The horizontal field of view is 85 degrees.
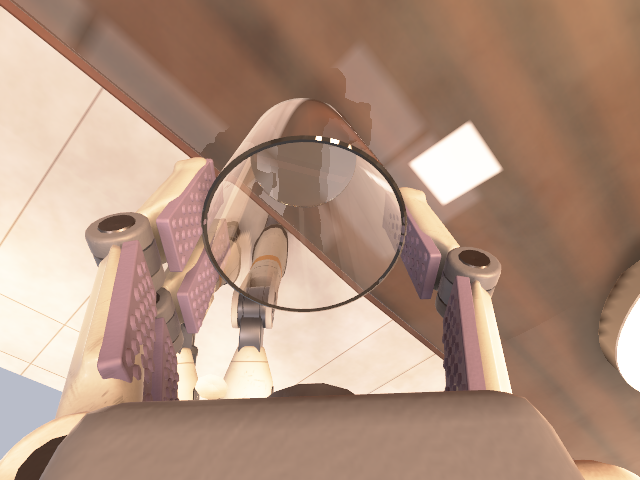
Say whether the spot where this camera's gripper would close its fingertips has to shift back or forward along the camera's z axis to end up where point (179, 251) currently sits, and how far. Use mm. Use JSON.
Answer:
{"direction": "back", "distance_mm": 33}

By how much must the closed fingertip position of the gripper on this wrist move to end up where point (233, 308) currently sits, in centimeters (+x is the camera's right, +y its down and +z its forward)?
(-17.8, 15.0, 60.1)

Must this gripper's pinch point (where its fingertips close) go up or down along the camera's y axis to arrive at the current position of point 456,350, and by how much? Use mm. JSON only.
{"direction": "down", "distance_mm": 30}

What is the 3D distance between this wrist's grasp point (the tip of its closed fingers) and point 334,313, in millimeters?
1241

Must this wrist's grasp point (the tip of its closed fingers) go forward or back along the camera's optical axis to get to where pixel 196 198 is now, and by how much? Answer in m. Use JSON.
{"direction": "back", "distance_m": 0.019}

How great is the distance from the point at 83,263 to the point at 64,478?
1.383m

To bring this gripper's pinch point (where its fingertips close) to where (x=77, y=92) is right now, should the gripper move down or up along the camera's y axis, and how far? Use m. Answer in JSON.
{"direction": "up", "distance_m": 0.370}

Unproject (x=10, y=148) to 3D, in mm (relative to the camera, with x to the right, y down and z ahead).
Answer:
(-846, -250, 947)

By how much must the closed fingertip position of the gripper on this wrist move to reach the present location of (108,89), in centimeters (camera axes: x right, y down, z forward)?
(-10.3, -7.3, 4.6)

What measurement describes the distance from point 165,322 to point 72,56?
154 millimetres

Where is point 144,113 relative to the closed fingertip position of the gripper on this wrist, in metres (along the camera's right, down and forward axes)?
(-0.088, -0.063, 0.053)

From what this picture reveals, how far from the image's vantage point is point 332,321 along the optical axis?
1361 mm

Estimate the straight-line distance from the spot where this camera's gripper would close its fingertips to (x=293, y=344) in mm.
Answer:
1363

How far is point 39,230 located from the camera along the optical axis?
3.561 ft

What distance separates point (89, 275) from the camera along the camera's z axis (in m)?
1.187

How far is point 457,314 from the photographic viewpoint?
0.084 m

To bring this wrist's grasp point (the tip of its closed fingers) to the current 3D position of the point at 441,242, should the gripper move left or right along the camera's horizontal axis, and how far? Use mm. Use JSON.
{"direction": "right", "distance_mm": 43}

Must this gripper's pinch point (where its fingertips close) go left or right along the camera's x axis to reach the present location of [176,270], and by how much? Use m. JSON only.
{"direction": "left", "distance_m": 0.036}

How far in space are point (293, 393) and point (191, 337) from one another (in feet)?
2.740

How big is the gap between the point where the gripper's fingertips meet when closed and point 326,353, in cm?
141.3
